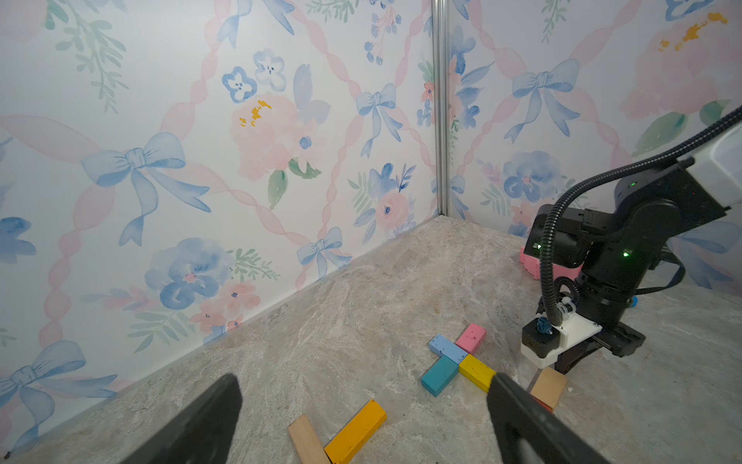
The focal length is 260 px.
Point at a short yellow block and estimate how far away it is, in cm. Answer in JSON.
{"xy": [354, 435], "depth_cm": 35.2}
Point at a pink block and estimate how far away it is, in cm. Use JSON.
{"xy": [470, 340], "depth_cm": 45.1}
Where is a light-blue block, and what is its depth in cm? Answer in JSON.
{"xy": [441, 345], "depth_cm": 45.3}
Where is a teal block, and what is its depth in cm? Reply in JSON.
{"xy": [444, 369], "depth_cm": 41.3}
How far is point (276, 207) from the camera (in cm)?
62.5
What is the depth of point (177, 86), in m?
0.468
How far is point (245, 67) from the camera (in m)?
0.523
